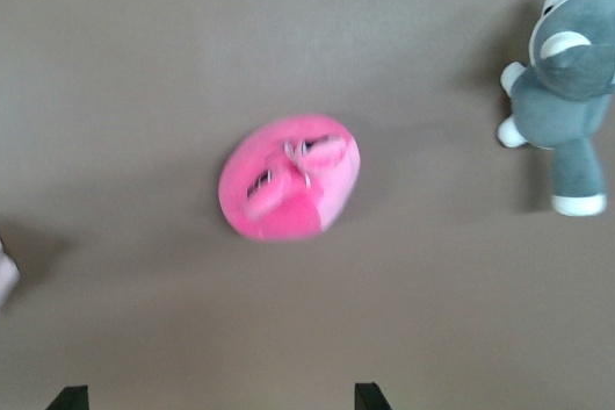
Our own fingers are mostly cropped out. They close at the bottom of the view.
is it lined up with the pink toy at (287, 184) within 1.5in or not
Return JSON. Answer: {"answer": false}
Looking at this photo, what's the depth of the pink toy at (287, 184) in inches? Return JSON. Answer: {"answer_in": 18.8}
